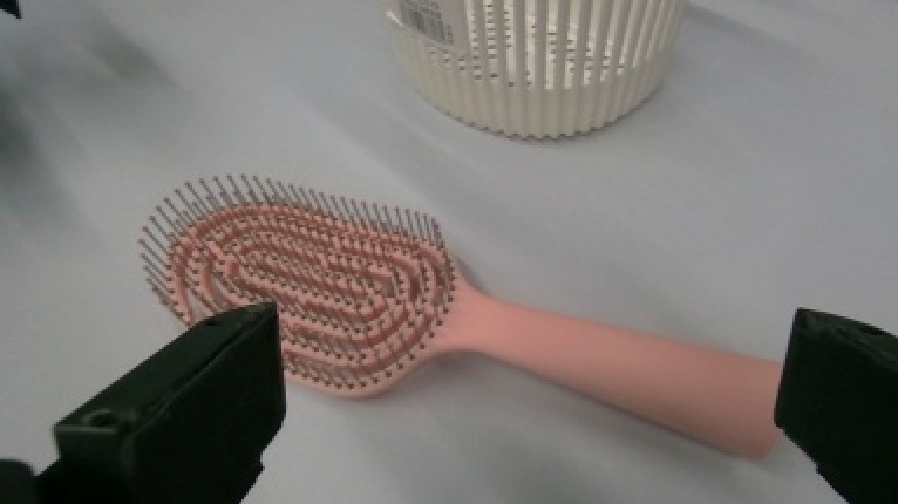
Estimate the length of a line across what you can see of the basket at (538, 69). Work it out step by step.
True span ≈ 12.2 cm
Edge pixels: (404, 69), (664, 69)
Apparent span = 664 - 404 = 260 px
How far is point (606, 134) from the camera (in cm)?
24.0
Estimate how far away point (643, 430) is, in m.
0.167
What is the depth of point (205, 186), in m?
0.248
